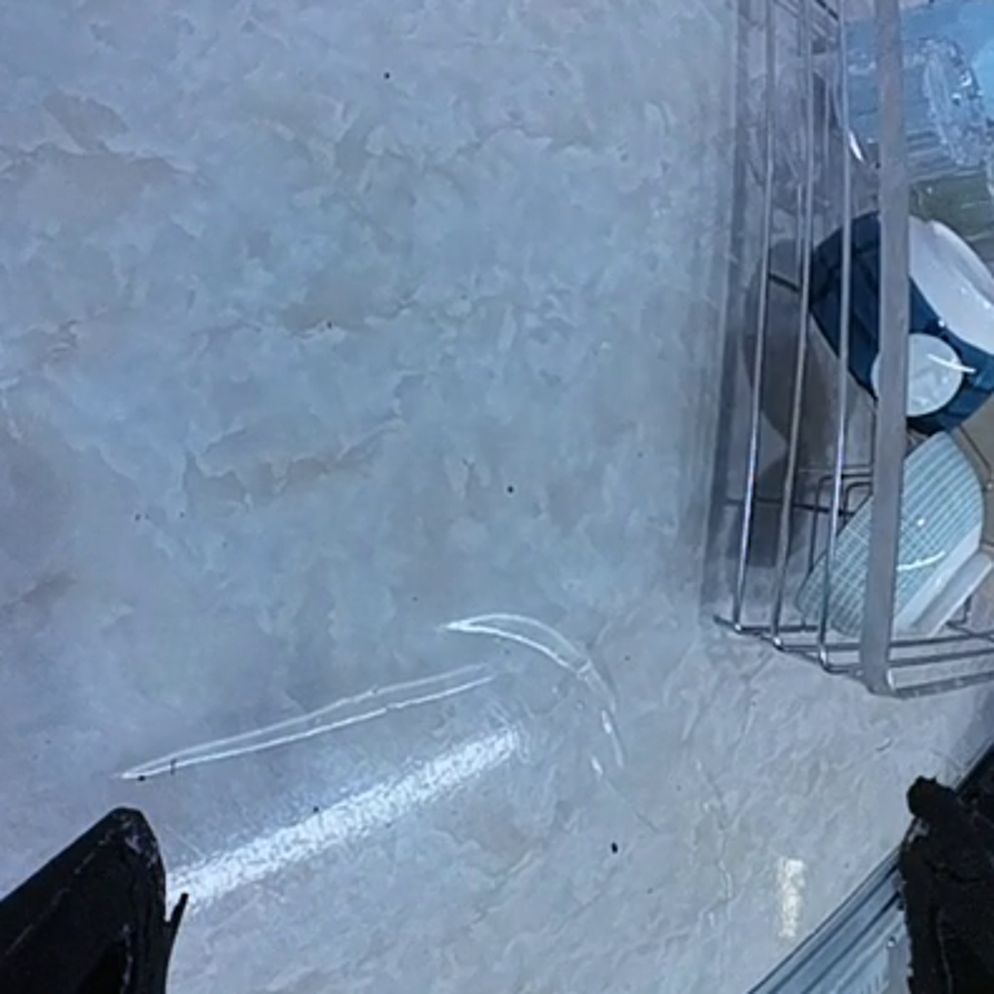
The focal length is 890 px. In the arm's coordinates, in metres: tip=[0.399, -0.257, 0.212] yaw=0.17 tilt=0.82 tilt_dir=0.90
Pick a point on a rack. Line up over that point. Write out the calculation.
Rack: at (809, 450)
Going straight down, the gripper lands at: (121, 624)
Error right in the picture ≈ 0.359 m
Error up in the picture ≈ 0.053 m
Picture right, in the arm's axes = (cos(yaw), sin(yaw)) = (cos(0.17), sin(0.17)) = (0.986, 0.169)
Picture up, in the arm's axes = (-sin(yaw), cos(yaw)) = (-0.169, 0.986)
Move = error right × picture right + error up × picture up = 0.359 × (0.986, 0.169) + 0.053 × (-0.169, 0.986) = (0.345, 0.113) m
Goal = tip + move = (0.399, -0.257) + (0.345, 0.113) = (0.744, -0.144) m
Distance to move = √(0.345² + 0.113²) = 0.363 m
Lined up already (within 0.02 m)? 0.363 ≥ 0.02, so no
